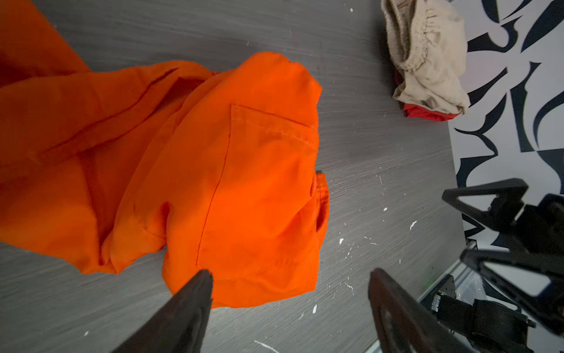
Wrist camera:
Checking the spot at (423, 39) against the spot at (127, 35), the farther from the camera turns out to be the spot at (423, 39).
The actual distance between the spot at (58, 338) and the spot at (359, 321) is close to 0.39m.
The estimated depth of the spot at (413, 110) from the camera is 0.48m.
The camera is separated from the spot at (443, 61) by 0.40m.
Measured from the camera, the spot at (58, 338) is 0.17m away.
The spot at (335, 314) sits 0.33m from the camera.
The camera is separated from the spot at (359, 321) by 0.35m.
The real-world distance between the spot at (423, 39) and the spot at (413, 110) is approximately 0.14m.
